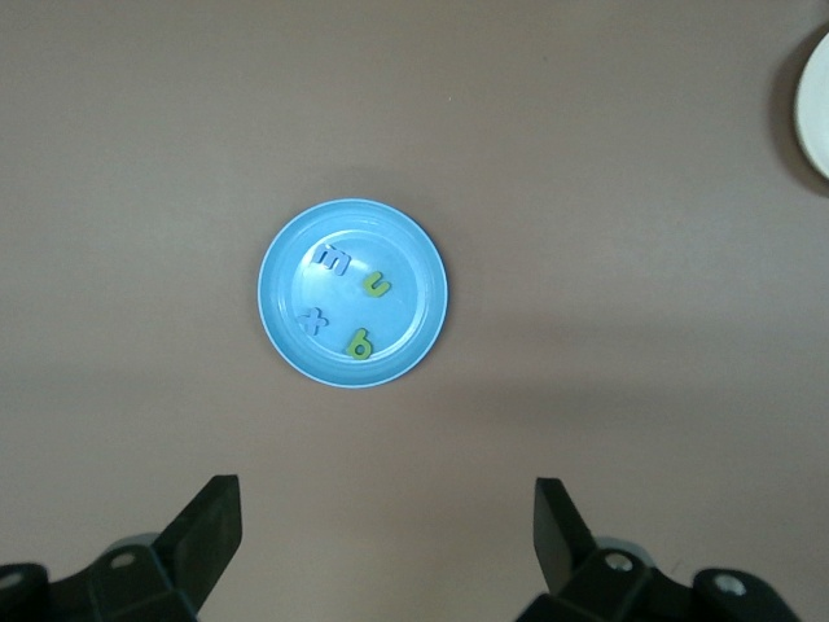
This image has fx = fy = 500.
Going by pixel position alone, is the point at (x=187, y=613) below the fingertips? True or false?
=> True
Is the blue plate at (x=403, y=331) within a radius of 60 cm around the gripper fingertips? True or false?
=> True
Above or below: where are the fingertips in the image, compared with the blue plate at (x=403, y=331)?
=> Below
